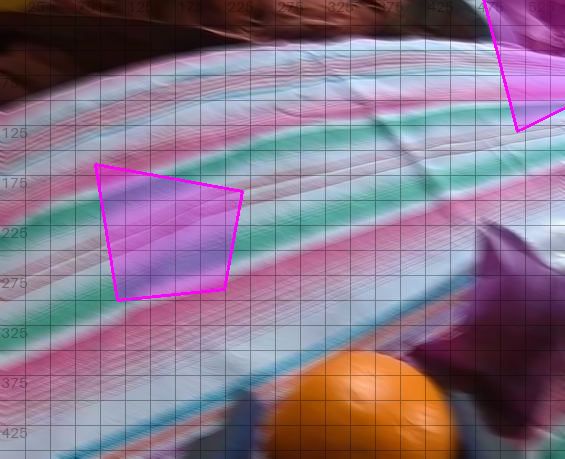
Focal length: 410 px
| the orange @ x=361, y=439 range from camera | 8.1 cm |
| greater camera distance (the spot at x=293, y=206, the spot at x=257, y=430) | The spot at x=293, y=206 |
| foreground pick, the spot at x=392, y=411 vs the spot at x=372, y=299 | The spot at x=392, y=411 |
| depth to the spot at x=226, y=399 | 12.3 cm |
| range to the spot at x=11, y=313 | 13.4 cm |
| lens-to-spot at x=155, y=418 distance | 11.7 cm |
